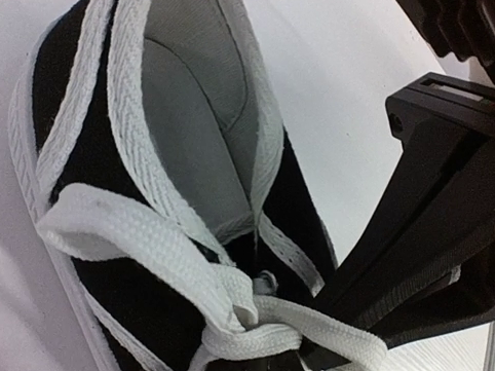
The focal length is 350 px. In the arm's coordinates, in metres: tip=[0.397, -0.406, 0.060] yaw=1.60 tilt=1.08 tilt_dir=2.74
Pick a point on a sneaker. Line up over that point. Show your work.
Sneaker: at (134, 283)
Spot straight below the gripper: (182, 345)
Error right in the picture: about -0.040 m
Error up in the picture: about 0.015 m
Picture right, in the arm's axes = (cos(yaw), sin(yaw)) = (cos(1.60), sin(1.60)) = (-0.029, 1.000)
Picture up, in the arm's axes = (-sin(yaw), cos(yaw)) = (-1.000, -0.029)
Move = error right * picture right + error up * picture up = -0.040 * (-0.029, 1.000) + 0.015 * (-1.000, -0.029) = (-0.014, -0.040) m
Goal = tip + move = (0.397, -0.406) + (-0.014, -0.040) = (0.383, -0.446) m
Length of the move = sqrt((-0.014)^2 + (-0.040)^2) = 0.042 m
Already lined up (within 0.02 m)? 0.042 >= 0.02, so no
